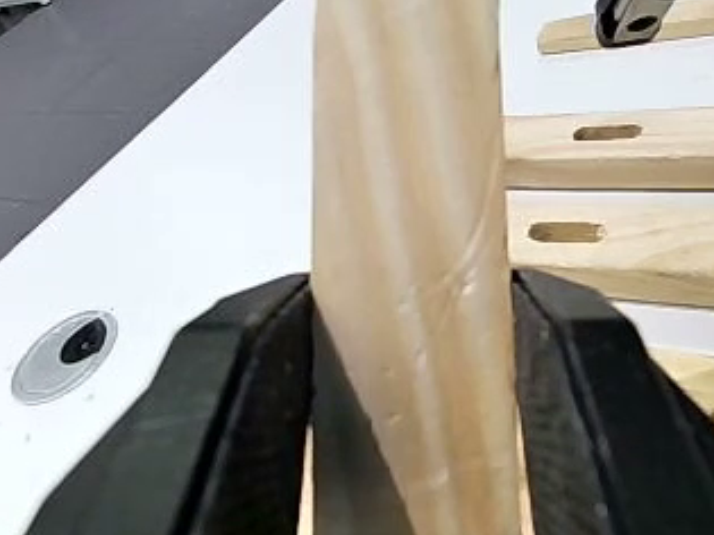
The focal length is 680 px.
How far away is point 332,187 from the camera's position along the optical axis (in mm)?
99

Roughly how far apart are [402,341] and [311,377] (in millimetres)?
13

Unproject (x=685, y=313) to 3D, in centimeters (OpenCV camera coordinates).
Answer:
(12.9, 1.8, 25.5)

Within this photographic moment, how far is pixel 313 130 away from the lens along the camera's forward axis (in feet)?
0.332

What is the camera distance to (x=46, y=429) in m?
0.378

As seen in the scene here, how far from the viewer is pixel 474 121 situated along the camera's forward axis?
9.6cm

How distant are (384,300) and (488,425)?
0.072 ft

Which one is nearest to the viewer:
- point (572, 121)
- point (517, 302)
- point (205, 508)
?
point (205, 508)

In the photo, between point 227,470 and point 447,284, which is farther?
point 447,284

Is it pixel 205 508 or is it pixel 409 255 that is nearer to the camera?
pixel 205 508

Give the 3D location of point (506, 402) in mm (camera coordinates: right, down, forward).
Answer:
(20, 18, 88)

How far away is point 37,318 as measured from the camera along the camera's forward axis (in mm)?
469

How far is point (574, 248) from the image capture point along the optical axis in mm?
293

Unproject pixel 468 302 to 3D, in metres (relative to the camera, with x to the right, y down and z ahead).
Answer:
(0.015, 0.005, 0.091)

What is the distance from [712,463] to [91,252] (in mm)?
501

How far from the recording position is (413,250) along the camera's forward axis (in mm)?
94

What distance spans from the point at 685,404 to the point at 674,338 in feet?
0.682

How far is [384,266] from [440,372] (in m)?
0.017

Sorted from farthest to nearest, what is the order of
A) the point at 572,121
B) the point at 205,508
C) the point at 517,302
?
1. the point at 572,121
2. the point at 517,302
3. the point at 205,508

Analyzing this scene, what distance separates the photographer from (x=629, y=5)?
12.4cm

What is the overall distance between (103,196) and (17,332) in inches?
5.76

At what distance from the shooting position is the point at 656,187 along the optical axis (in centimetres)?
31.2
